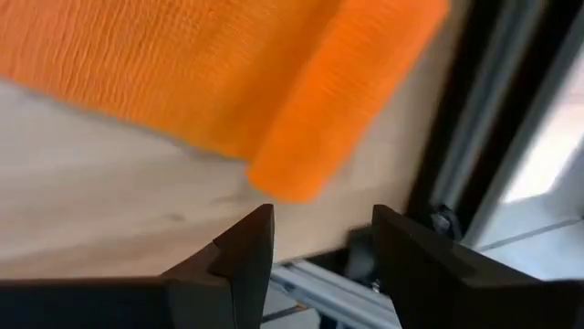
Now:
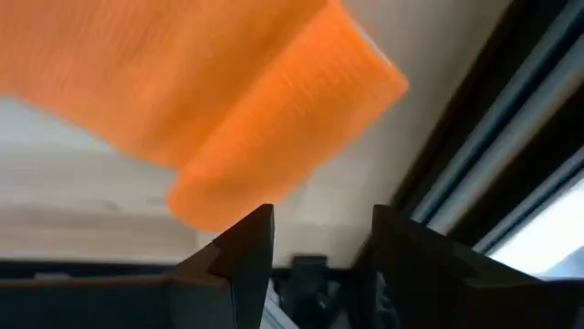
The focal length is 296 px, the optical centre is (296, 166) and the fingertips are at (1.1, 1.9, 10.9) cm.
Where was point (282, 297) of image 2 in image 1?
[344, 275]
